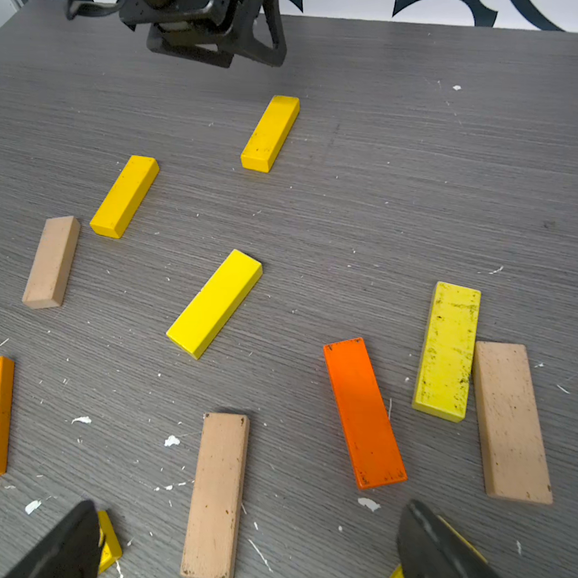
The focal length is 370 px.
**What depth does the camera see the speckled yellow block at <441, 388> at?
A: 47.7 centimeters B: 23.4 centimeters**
B

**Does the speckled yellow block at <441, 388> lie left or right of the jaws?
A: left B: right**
B

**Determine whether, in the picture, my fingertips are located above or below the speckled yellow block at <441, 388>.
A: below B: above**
A

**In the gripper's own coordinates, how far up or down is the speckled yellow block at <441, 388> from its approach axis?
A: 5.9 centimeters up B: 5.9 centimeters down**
B

